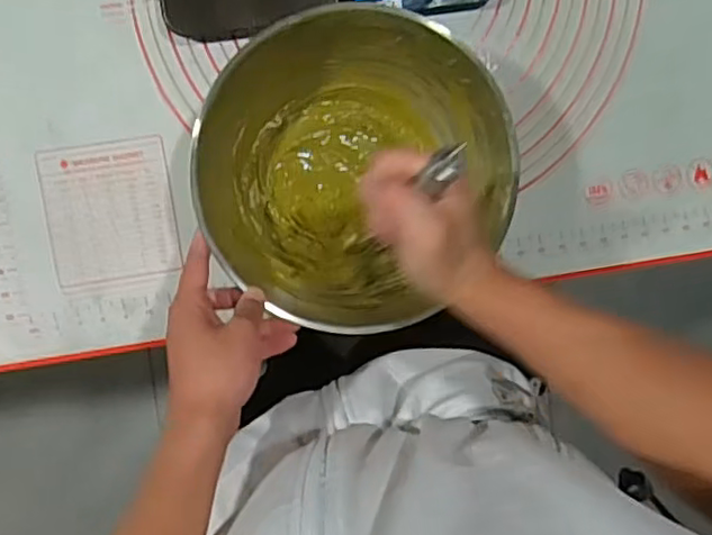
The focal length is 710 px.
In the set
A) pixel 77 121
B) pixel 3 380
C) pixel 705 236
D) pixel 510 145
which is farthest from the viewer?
pixel 3 380

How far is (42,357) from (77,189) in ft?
0.495

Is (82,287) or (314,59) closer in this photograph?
(314,59)

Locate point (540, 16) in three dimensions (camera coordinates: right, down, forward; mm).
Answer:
(163, -222, 636)

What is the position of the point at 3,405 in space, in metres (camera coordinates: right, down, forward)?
(-0.696, 0.272, 1.397)

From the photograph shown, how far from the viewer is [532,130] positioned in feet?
2.103

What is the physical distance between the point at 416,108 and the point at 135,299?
295mm

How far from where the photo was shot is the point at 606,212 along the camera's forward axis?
66.2cm

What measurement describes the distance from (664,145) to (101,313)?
533 millimetres

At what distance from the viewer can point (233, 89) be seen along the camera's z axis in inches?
21.01

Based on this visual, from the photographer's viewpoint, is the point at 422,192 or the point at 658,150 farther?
the point at 658,150

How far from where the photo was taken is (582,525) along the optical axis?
11.75 inches

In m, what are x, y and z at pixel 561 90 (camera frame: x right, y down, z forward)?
(0.183, -0.158, 0.640)

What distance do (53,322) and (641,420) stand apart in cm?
47.9

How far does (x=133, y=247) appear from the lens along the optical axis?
0.626 metres

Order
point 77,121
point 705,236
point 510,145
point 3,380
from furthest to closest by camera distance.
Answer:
point 3,380, point 705,236, point 77,121, point 510,145

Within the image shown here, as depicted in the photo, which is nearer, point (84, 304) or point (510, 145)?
point (510, 145)

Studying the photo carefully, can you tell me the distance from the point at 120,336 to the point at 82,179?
14.2 cm

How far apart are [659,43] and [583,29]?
78mm

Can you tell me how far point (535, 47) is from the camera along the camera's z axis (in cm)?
63.8

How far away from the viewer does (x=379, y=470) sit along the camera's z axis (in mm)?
395

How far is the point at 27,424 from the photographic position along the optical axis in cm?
140.8

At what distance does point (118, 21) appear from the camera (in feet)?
1.986
